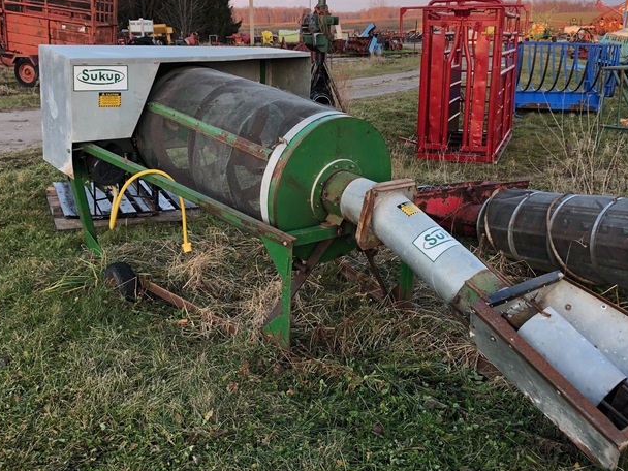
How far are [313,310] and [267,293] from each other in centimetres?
30

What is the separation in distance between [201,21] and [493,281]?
29.5 m

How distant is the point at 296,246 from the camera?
3162 millimetres

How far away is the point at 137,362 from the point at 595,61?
11452 millimetres

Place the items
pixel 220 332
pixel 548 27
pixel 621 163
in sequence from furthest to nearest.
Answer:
pixel 548 27, pixel 621 163, pixel 220 332

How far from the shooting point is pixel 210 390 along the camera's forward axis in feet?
9.43

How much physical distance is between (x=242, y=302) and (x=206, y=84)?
1.35 m

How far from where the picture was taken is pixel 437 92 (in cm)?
772

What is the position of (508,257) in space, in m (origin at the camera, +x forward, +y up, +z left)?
(3.99, -0.15, -1.33)

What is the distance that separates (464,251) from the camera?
253 cm

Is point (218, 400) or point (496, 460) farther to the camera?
point (218, 400)

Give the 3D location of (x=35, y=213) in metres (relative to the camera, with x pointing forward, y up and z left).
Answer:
(5.49, 0.20, 2.49)

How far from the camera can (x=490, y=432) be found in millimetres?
2554

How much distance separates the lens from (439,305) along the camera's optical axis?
3.75m

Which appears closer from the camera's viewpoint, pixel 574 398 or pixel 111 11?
pixel 574 398

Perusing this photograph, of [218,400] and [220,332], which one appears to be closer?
[218,400]

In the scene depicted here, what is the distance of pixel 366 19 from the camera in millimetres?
60965

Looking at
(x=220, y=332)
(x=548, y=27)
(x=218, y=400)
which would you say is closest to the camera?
(x=218, y=400)

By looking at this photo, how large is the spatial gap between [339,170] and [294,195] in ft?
0.87

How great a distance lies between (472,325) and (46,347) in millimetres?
2288

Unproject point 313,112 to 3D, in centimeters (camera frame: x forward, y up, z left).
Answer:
(309, 65, 0)

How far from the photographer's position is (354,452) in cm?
249

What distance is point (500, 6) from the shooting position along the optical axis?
7005 mm
